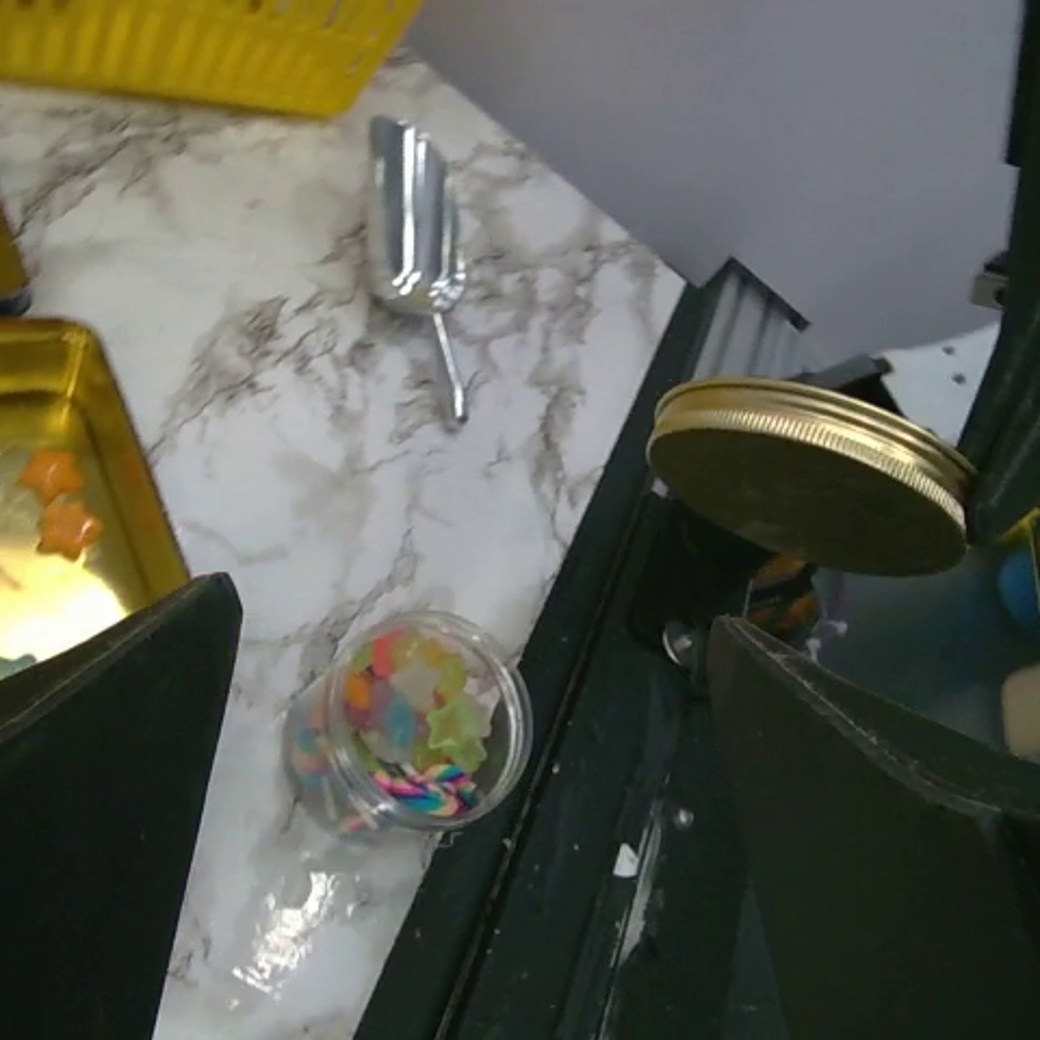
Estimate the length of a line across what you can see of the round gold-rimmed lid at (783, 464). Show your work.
Real size ≈ 7.1 cm
Edge pixels: (655, 426), (962, 518)
Size in the image = sqrt((962 - 655)^2 + (518 - 426)^2) = 320 px
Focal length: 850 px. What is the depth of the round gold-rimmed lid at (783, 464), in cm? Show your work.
Depth = focal length * real size / size in the image = 850 * 7.1 / 320 = 18.9 cm
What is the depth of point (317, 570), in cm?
39.3
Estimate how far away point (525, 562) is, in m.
0.461
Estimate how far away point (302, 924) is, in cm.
32.0
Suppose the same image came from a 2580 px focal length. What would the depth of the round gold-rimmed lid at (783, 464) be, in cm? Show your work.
Depth = focal length * real size / size in the image = 2580 * 7.1 / 320 = 57.2 cm
